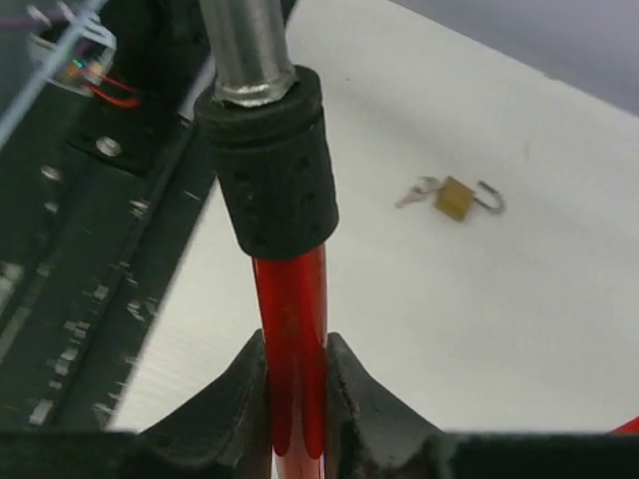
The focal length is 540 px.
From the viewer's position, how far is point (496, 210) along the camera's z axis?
538 mm

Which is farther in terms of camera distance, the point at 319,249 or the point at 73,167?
the point at 73,167

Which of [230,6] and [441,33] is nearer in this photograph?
[230,6]

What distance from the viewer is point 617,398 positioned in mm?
482

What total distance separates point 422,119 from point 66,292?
37.8 centimetres

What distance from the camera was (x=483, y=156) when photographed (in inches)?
22.29

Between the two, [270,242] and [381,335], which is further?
[381,335]

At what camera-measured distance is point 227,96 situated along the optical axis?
3.29 inches

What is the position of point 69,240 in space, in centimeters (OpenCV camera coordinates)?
(-19.1, 0.1, 40.2)

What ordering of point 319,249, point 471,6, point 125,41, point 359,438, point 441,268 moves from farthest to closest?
point 471,6 → point 441,268 → point 125,41 → point 319,249 → point 359,438

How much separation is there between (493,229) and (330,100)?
0.666 ft

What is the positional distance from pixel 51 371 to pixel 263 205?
337 mm

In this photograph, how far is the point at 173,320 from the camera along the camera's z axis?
40.1 centimetres

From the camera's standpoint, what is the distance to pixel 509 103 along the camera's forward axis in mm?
614

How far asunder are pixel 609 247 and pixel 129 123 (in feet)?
1.589

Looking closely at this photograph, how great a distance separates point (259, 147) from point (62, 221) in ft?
1.226

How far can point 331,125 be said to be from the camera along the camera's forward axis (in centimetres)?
52.6

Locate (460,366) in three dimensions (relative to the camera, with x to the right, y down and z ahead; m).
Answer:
(0.119, 0.108, 0.451)

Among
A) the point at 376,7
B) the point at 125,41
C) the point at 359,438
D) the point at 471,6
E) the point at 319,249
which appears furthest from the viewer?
the point at 471,6

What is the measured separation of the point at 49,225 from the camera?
40.1cm

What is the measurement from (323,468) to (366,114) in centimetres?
45.6

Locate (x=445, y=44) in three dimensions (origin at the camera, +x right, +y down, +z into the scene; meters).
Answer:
(0.142, -0.220, 0.627)

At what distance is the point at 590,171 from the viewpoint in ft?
1.978
